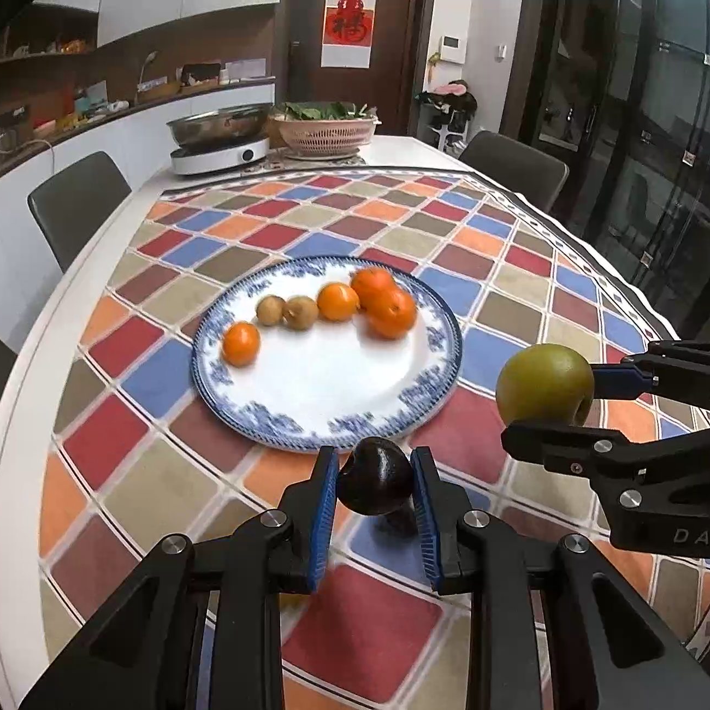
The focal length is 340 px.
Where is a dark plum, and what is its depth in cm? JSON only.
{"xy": [377, 484], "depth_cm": 10.6}
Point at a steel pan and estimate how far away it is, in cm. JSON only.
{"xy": [220, 136], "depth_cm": 54.4}
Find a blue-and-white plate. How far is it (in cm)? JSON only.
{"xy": [323, 392], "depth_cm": 23.7}
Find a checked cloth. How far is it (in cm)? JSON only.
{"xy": [487, 284], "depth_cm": 35.6}
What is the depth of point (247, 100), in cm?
126.8
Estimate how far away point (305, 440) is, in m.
0.200
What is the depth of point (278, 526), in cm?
7.5
